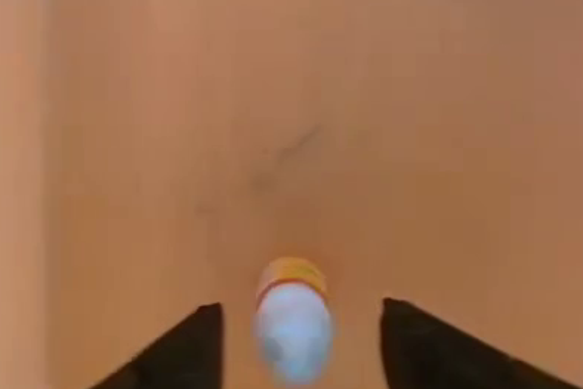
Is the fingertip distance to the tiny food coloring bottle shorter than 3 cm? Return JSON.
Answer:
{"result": true}
